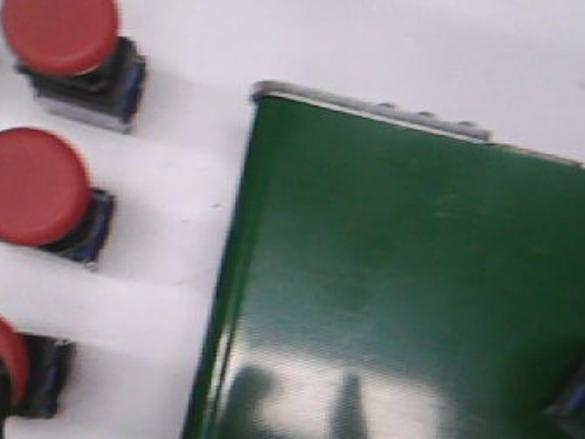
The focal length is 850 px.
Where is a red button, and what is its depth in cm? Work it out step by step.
Pixel: (61, 16)
Edges: (2, 19), (118, 19)
Size in the image = 118 - 2 = 116 px
Physical size ≈ 3.6 cm
Depth = focal length * physical size / size in the image = 850 * 3.6 / 116 = 26.4 cm
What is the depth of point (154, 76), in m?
0.350
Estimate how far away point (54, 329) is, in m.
0.327
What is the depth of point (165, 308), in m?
0.332
